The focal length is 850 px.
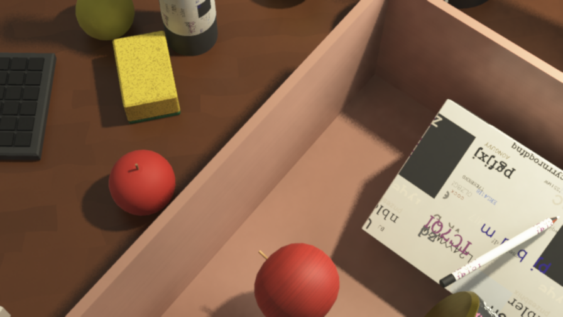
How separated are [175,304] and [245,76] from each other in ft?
0.90

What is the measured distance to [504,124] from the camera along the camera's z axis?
2.836 feet

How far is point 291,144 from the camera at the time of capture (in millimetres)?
854

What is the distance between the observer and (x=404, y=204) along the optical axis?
0.80 metres

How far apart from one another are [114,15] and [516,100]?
438 mm

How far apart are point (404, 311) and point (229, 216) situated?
0.20m

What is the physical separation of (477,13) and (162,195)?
43.6cm

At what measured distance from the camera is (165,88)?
906 mm

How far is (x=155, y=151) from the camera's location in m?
0.92

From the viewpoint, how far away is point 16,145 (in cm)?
90.0

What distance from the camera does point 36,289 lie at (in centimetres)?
84.6

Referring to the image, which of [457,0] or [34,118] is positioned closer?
[34,118]

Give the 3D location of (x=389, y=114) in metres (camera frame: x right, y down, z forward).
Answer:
(0.119, -0.049, 0.935)

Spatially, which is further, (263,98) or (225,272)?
(263,98)

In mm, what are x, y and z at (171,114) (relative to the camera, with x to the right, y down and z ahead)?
(-120, -48, 932)

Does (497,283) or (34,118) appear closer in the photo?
(497,283)

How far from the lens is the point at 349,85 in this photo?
0.90 meters
